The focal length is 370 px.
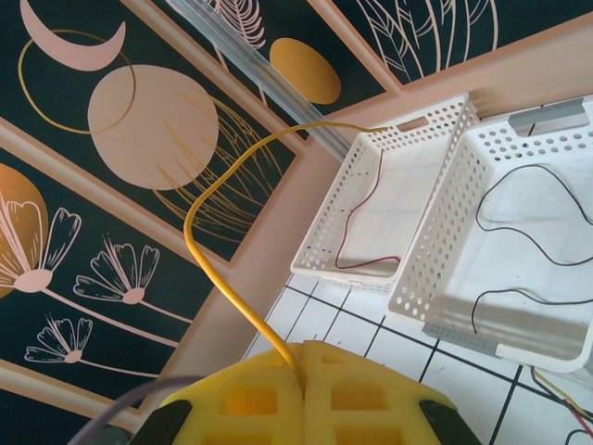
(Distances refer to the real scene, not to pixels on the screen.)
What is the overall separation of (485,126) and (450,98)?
0.401 ft

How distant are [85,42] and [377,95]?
0.562 m

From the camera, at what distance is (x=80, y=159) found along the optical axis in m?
0.676

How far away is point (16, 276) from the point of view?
24.93 inches

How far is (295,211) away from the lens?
90.4 cm

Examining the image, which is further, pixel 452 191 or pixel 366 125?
pixel 366 125

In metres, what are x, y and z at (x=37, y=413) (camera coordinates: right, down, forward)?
(-0.468, 0.339, 0.656)

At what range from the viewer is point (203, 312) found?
0.801m

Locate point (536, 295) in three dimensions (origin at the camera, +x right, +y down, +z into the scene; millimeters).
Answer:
(263, 75, 395)

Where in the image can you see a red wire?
(349,222)

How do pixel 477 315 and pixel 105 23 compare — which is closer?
pixel 477 315

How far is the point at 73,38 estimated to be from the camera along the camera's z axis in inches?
26.08

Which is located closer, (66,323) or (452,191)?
(452,191)

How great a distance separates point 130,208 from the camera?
722mm

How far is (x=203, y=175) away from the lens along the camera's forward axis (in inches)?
31.21

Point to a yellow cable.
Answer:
(199, 260)

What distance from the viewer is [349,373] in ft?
0.238

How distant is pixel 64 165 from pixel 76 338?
12.73 inches

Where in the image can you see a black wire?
[529, 166]

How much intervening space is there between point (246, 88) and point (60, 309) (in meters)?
0.589
